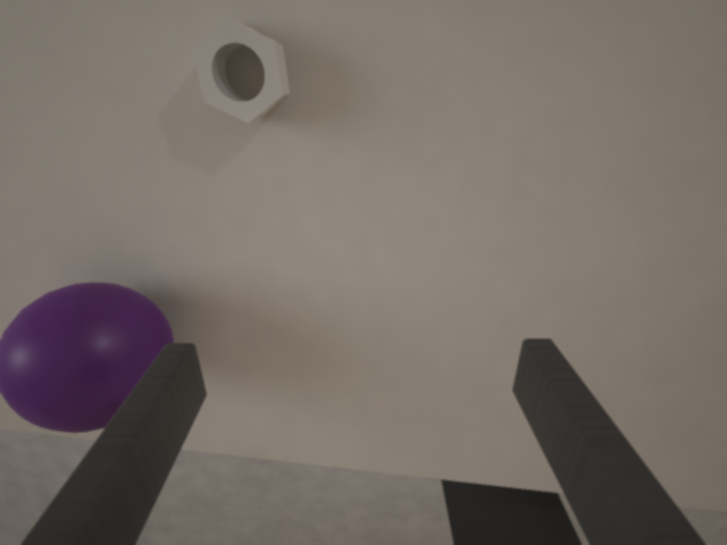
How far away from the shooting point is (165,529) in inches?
52.54

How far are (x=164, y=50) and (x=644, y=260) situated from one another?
202 millimetres

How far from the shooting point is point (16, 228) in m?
0.160

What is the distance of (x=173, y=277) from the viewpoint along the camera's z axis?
170 millimetres

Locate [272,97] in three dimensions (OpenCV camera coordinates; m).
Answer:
(-0.029, -0.056, 0.125)

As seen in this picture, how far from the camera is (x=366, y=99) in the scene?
138 millimetres

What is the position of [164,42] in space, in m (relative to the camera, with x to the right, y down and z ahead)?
(-0.066, -0.077, 0.130)

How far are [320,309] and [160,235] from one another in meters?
0.073

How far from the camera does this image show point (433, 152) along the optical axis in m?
0.146

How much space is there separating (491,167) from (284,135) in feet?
0.257

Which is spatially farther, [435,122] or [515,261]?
[515,261]

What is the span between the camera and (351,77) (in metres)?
0.135

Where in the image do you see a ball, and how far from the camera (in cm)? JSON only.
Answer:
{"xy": [80, 354], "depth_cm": 12.8}

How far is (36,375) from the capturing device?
0.125m

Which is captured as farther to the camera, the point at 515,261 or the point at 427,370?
the point at 427,370

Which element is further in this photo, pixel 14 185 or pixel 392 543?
pixel 392 543

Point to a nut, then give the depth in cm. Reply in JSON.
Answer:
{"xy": [216, 70], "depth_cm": 12.6}

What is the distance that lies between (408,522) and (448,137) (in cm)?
147.9

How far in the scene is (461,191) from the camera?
15.3 centimetres
